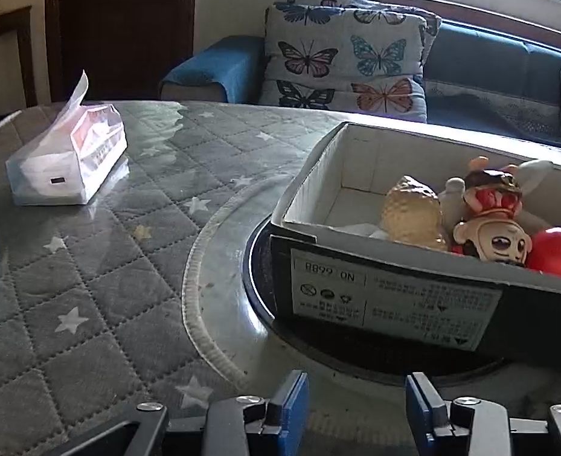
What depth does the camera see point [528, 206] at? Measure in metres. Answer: It's roughly 0.373m from the lens.
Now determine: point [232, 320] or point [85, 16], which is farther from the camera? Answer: The more distant is point [85, 16].
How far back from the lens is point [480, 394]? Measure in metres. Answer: Close to 0.231m.
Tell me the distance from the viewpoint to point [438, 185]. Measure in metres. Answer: I'd estimate 0.396m.
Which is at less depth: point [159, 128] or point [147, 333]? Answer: Point [147, 333] is closest.
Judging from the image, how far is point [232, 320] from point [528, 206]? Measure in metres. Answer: Close to 0.287m.
